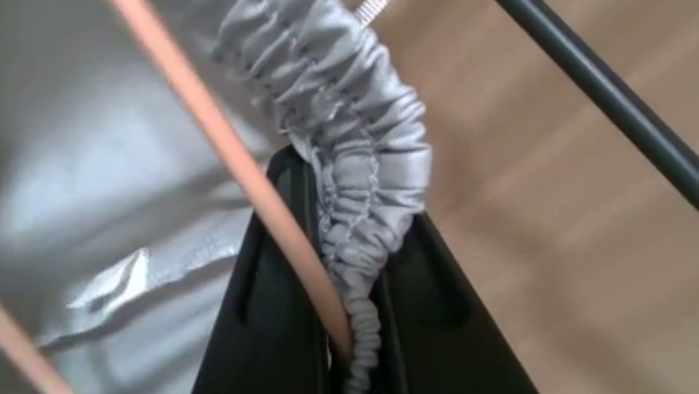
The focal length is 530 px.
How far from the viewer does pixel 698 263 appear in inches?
21.46

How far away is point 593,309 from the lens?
614 mm

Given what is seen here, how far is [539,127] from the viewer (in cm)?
56.4

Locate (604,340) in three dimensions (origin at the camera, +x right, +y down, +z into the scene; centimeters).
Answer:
(28.0, 15.9, 62.1)

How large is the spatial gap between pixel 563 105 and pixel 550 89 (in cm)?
2.1

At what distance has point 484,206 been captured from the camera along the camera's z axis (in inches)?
24.58

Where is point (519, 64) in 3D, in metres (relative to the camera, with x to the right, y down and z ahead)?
(0.168, -0.132, 0.547)

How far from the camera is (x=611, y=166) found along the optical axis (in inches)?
21.62

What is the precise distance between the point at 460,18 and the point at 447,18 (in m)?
0.014

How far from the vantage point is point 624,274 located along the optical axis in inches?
22.96

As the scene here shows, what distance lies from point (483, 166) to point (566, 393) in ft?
0.977

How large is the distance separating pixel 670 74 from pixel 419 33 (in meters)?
0.234

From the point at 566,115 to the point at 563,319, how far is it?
239mm

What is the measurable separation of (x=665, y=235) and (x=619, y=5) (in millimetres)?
226

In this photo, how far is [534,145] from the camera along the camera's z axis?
57.3 centimetres

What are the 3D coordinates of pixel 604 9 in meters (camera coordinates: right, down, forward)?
(0.228, -0.170, 0.499)

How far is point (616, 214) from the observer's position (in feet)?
1.853

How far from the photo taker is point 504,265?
2.114 feet
